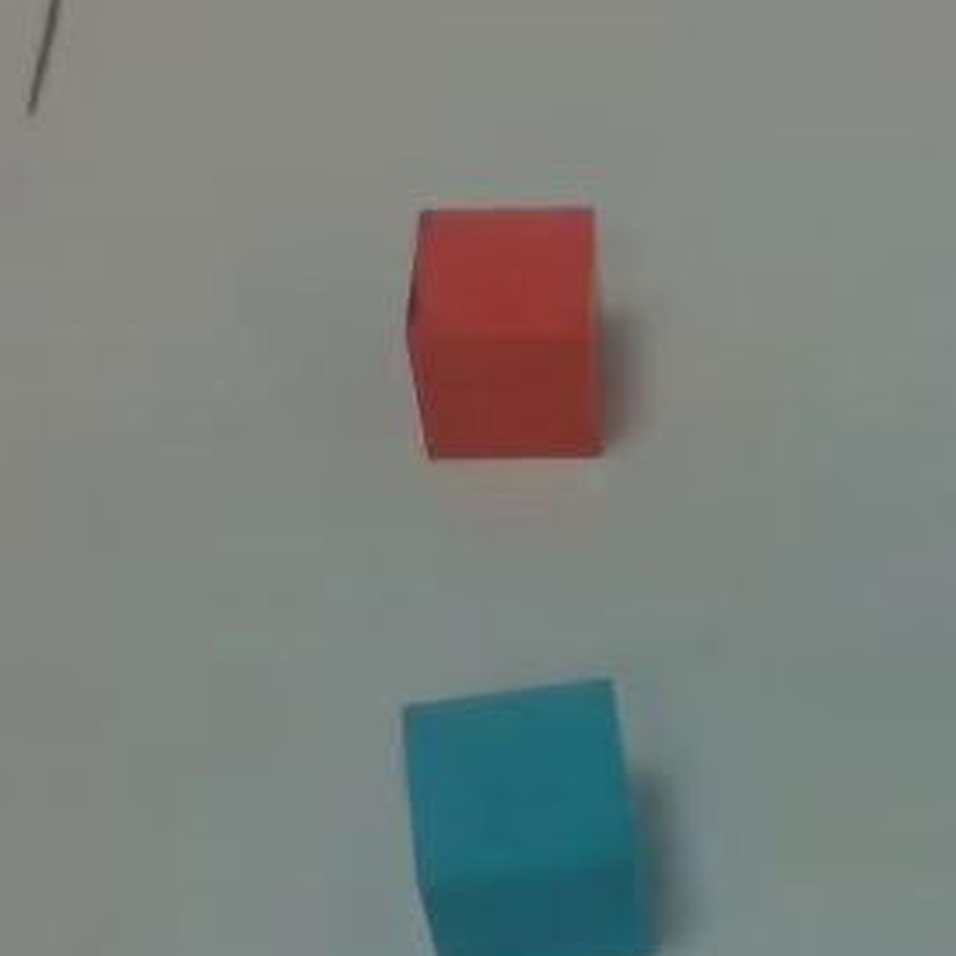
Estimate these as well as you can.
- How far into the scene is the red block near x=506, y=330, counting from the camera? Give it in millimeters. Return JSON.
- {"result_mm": 454}
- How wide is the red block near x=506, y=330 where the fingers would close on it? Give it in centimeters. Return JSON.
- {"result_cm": 4.1}
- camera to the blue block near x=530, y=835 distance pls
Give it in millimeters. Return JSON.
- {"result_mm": 373}
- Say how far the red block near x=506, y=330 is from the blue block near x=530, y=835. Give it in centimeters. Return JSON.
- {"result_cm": 13.2}
